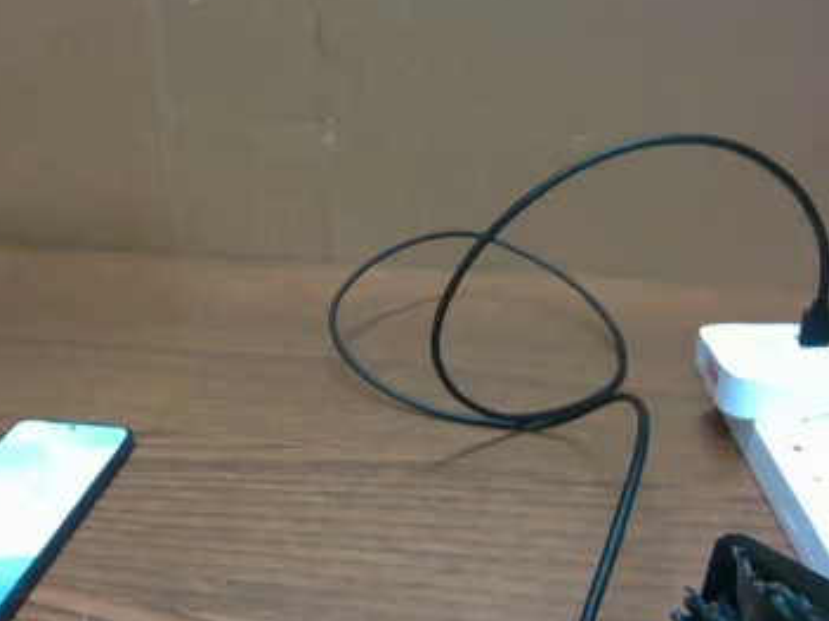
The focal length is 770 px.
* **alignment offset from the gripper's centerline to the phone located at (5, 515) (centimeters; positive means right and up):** (-16.0, -18.2)
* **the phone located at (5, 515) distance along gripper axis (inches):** 8.6
